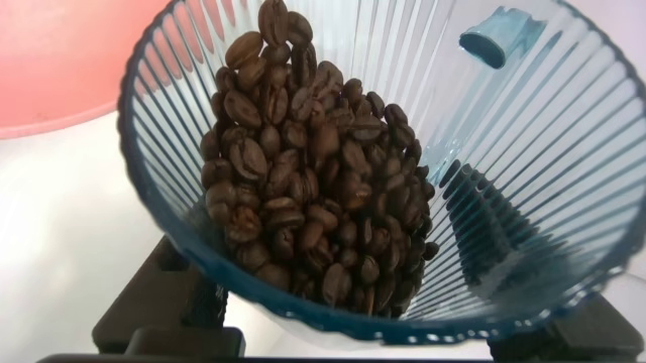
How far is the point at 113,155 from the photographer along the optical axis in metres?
0.178

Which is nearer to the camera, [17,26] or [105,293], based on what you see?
[17,26]

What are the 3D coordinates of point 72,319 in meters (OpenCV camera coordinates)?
(-0.150, 0.081, 0.196)

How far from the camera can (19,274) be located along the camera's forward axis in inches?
6.39

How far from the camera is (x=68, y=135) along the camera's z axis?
0.157 m

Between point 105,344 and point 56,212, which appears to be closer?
point 105,344

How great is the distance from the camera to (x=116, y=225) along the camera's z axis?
0.642 ft

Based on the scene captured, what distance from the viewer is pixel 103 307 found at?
21.1 cm

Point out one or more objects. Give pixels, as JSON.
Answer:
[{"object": "pink bowl", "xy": [61, 61]}, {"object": "cup", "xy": [526, 172]}]

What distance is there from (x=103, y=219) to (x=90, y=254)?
0.074 ft

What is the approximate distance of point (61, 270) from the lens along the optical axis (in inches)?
7.04

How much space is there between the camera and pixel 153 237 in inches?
8.73

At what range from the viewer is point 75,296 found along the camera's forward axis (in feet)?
0.630

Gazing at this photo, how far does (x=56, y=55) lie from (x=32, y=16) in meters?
0.019

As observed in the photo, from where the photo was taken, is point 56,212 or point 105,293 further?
point 105,293

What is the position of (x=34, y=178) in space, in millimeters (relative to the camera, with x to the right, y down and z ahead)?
(-134, -3, 152)

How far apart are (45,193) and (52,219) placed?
0.61 inches

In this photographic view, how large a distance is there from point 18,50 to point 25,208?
8.4 cm
